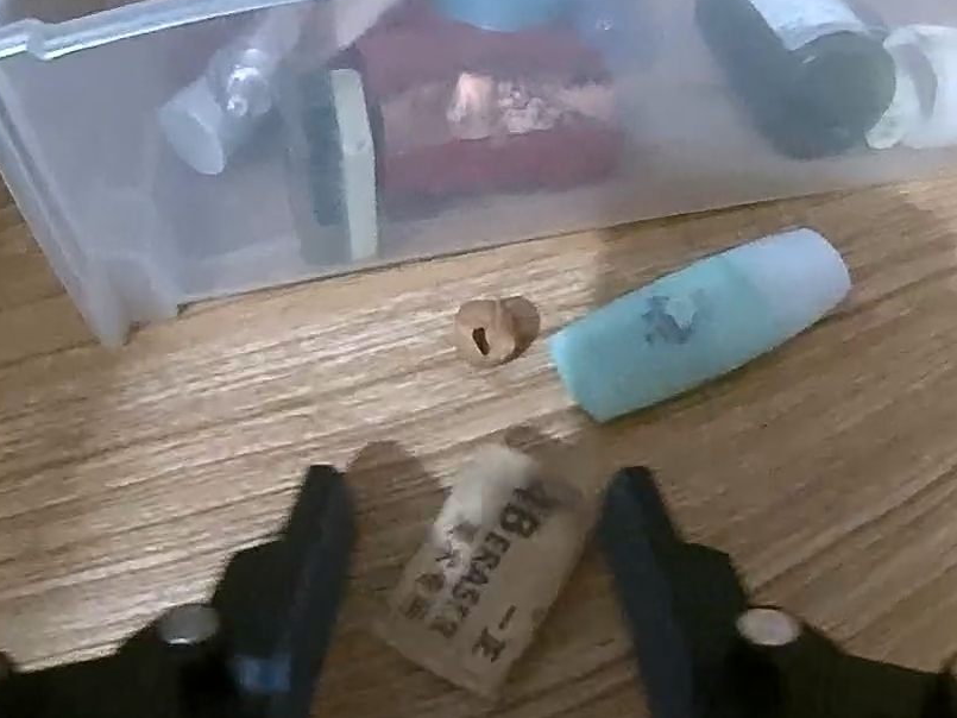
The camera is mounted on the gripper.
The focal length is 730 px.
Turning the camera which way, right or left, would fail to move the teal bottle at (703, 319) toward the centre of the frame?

left

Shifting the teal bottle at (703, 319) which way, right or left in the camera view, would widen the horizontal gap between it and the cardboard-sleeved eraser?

right

